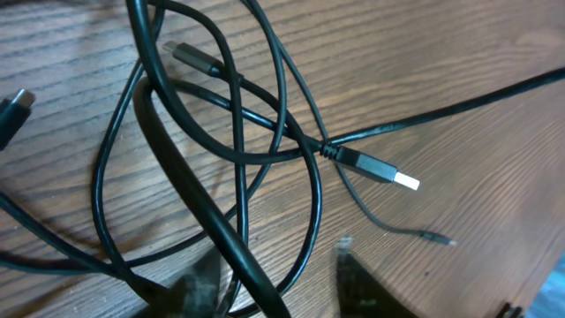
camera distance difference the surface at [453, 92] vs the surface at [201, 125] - 16 cm
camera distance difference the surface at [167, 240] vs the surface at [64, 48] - 3 cm
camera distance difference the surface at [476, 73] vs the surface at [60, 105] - 22 cm
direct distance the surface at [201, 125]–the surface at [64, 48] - 8 cm
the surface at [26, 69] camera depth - 14 cm
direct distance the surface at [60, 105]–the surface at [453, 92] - 37 cm
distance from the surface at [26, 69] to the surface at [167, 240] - 11 cm
